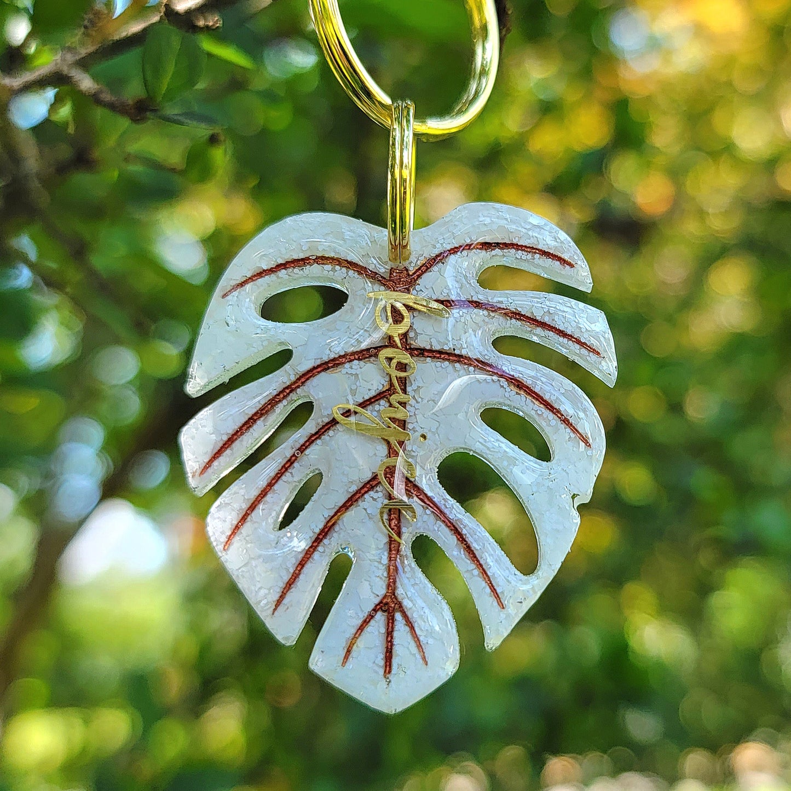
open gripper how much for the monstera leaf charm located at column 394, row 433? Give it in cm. 4.1 cm
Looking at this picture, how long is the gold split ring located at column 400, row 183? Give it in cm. 1.6 cm
